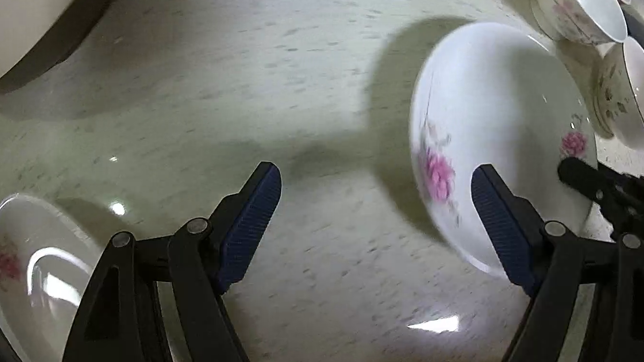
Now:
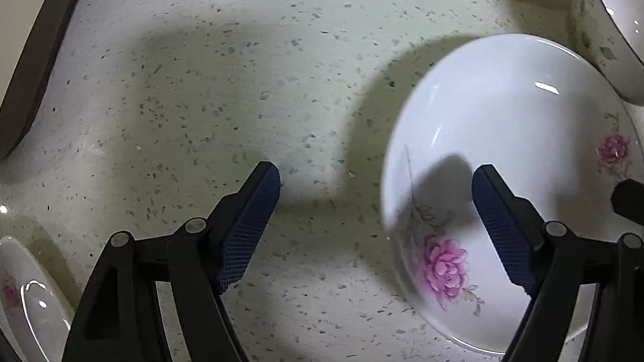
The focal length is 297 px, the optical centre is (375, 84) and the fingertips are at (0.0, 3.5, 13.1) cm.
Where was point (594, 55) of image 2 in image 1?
[611, 106]
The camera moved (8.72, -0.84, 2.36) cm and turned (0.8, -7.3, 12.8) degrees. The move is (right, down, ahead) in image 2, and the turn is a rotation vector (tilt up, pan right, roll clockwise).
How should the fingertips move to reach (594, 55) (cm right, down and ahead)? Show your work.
Same point in image 1: (611, 106)
Lens distortion: too large to triangulate
Depth by eye ~ 13.0 cm
Right of the camera ~ 12.0 cm
Down from the camera ~ -1.6 cm
From the fingertips = (right, down, depth) - fingertips = (12.0, -1.6, 13.0) - (0.0, 3.5, 13.1) = (12.0, -5.1, -0.1) cm
Would the fingertips close on that exact spot? no
